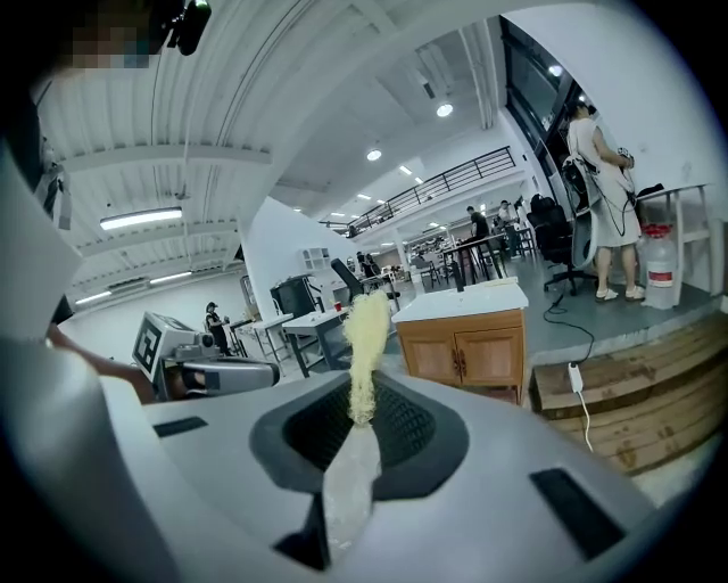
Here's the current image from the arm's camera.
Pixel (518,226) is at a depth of 391.9 centimetres.
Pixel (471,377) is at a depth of 67.4 centimetres.
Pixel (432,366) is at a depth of 78.7 centimetres.
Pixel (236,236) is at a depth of 312.6 centimetres.
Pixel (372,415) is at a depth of 9.4 centimetres.
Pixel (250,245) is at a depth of 288.3 centimetres.
